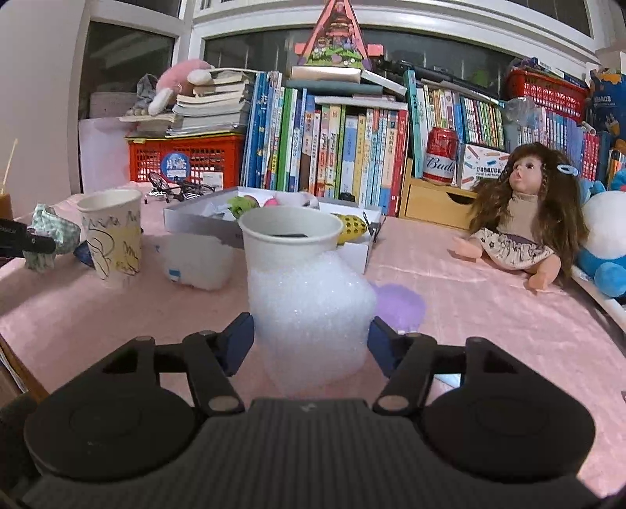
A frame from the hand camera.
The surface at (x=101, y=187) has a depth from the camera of 639 mm.
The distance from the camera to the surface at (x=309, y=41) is 592 mm.
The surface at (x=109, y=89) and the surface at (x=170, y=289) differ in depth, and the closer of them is the surface at (x=170, y=289).
